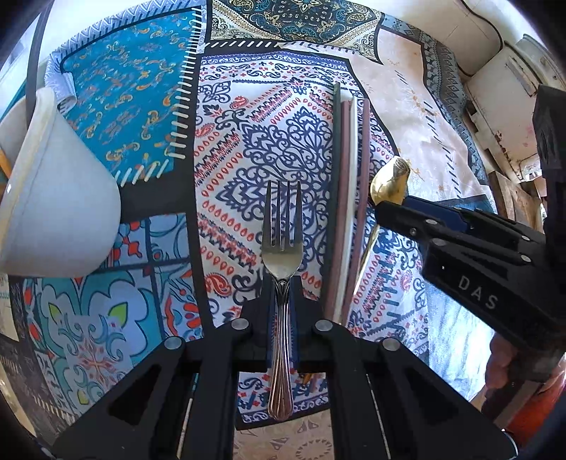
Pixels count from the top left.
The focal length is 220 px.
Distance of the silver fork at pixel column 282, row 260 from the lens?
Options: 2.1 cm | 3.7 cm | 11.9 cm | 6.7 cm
11.9 cm
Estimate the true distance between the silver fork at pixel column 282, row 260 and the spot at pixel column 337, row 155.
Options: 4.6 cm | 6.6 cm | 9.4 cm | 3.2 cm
9.4 cm
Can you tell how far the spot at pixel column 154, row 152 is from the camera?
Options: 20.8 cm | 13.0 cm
13.0 cm
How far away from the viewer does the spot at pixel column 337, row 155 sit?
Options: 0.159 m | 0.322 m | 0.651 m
0.159 m
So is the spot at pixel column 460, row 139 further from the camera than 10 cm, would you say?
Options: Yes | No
Yes
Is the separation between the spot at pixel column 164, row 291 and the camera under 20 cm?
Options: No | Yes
Yes
